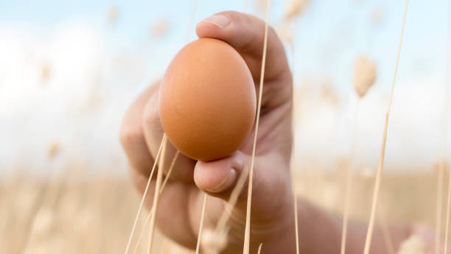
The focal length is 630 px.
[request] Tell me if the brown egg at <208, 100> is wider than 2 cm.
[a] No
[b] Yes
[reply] b
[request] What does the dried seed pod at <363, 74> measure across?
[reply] 1.0 cm
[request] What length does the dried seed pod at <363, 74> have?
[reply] 2.0 cm
